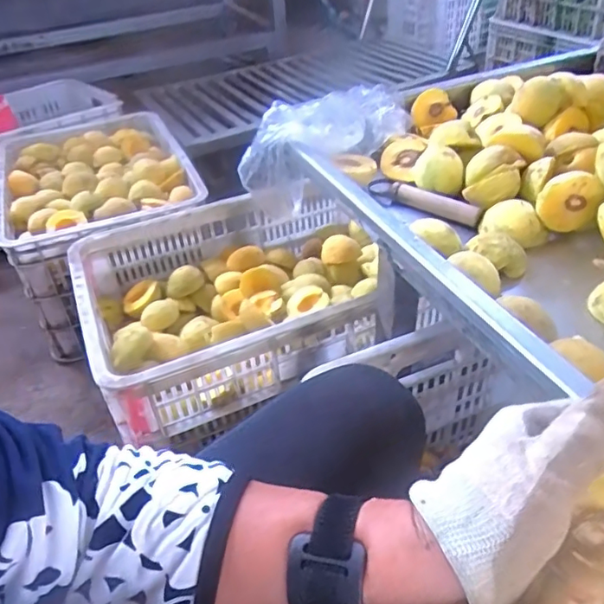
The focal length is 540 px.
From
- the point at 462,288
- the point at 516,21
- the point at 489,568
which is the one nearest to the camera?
the point at 489,568

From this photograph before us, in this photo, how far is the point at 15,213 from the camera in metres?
1.025

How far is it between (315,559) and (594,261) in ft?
1.442

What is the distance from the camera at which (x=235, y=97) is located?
2052mm

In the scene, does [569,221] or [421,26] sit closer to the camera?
[569,221]

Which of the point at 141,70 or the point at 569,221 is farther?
the point at 141,70

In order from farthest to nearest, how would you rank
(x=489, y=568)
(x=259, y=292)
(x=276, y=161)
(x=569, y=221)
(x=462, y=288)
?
(x=259, y=292) > (x=276, y=161) > (x=569, y=221) > (x=462, y=288) > (x=489, y=568)

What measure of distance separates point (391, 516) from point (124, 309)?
725 millimetres

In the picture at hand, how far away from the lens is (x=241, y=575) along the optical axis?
0.817ft

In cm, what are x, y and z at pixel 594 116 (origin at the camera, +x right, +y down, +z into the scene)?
(36.8, -23.3, 67.9)

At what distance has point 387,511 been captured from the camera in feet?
0.826

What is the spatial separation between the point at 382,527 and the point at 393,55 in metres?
2.473

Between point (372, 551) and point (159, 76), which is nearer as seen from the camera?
point (372, 551)

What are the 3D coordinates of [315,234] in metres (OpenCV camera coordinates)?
(0.026, -0.128, 1.028)

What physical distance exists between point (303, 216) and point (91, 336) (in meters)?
0.480

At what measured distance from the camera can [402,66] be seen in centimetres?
240.7

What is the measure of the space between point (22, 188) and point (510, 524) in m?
1.244

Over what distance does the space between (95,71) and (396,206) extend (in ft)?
7.755

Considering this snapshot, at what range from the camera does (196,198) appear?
3.230 ft

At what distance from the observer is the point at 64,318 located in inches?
39.86

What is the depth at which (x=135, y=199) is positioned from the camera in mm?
1046

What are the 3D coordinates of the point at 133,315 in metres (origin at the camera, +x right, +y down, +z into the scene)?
(-0.274, 0.022, 0.880)

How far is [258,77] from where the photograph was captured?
2.047 metres
